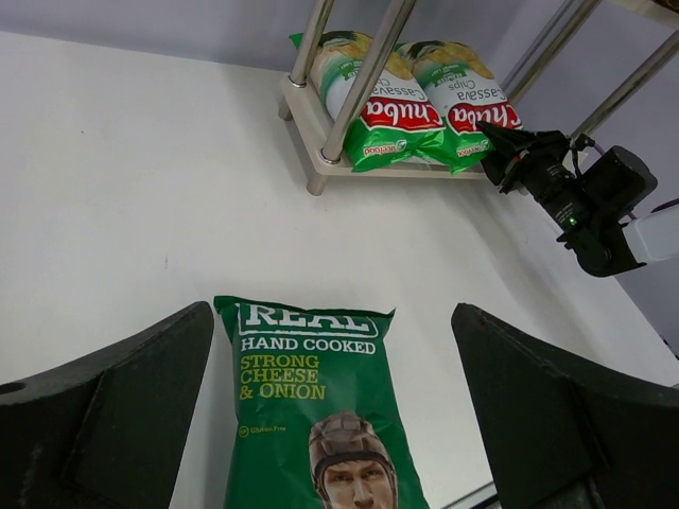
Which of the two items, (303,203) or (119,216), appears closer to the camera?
(119,216)

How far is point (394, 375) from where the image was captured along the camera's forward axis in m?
0.47

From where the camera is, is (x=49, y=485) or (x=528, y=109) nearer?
(x=49, y=485)

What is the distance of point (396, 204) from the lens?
25.48 inches

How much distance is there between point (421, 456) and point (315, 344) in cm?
17.4

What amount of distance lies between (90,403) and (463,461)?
44.8 centimetres

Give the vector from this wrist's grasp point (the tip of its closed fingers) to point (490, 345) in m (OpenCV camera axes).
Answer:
(0.044, 0.005, -0.033)

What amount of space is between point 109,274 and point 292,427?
0.24 meters

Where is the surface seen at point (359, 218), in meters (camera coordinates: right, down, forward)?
(0.026, -0.057, 0.595)

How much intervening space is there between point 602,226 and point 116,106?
0.65 meters

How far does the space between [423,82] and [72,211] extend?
0.51m

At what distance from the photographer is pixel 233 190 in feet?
1.76

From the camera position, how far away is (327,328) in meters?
0.39

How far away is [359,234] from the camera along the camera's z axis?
57.8cm

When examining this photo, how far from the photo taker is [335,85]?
55.3 cm

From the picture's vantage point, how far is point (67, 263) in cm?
40.2

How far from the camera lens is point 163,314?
41.0cm

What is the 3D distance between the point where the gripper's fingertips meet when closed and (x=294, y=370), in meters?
0.22

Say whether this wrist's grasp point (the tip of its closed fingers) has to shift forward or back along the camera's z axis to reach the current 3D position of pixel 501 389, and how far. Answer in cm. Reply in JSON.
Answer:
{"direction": "back", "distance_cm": 4.1}

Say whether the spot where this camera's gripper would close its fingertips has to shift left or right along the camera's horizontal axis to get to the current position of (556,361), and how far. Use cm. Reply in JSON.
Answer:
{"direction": "right", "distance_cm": 4.9}

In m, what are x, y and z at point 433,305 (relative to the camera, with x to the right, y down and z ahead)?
(0.123, 0.063, 0.553)

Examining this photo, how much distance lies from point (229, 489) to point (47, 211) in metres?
0.34

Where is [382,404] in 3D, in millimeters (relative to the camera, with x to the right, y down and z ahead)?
(38, 134, 379)

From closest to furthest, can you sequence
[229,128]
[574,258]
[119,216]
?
1. [119,216]
2. [229,128]
3. [574,258]

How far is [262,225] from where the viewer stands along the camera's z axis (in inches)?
20.54

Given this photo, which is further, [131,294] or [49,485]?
[131,294]

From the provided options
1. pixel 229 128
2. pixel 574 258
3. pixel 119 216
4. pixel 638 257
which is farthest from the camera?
pixel 574 258
